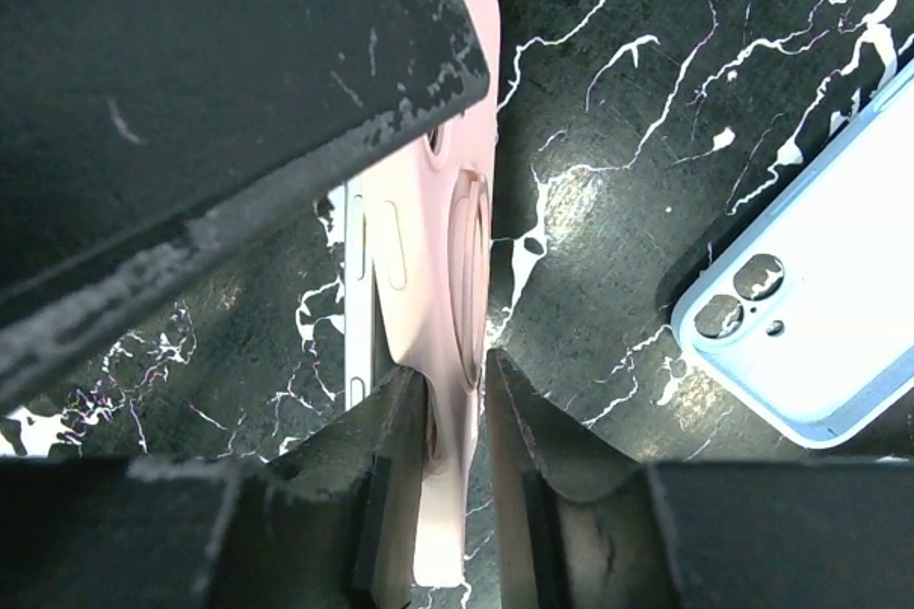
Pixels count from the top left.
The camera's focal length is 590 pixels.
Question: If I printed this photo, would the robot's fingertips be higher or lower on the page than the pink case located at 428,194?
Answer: Lower.

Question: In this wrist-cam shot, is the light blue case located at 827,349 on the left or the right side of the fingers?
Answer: Right.

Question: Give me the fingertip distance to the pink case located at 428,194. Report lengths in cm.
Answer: 4.8 cm.

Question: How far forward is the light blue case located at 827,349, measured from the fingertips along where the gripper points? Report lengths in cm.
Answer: 2.8 cm.

